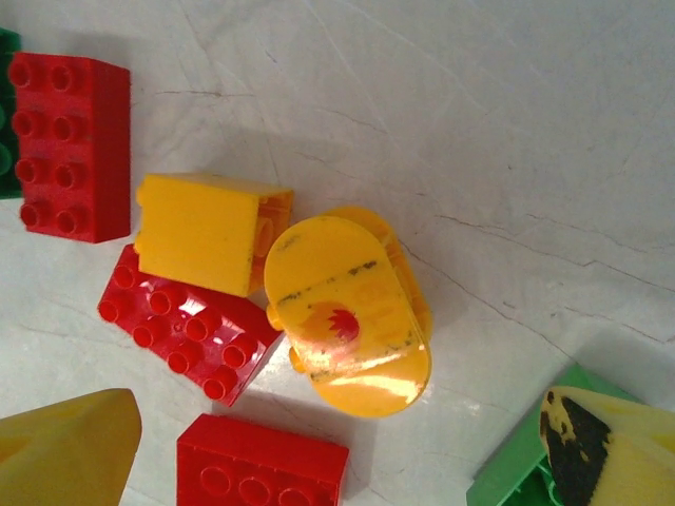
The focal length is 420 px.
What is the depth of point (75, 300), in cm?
18.3
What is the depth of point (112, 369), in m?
0.19
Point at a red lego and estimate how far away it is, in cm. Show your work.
Pixel: (74, 99)
Opposite edges: (69, 56), (69, 237)
Span in the image = 237 − 56 = 181 px
True span ≈ 6.2 cm
Distance = focal length × true span ÷ span in the image = 420 × 6.2 ÷ 181 = 14.4 cm
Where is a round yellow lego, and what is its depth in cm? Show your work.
Pixel: (348, 303)
Opposite edges: (305, 221), (395, 412)
Span in the image = √((395 − 305)² + (412 − 221)²) = 211 px
True span ≈ 6.2 cm
Distance = focal length × true span ÷ span in the image = 420 × 6.2 ÷ 211 = 12.3 cm
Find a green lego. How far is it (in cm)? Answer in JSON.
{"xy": [517, 479], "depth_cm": 12.7}
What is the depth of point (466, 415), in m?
0.15
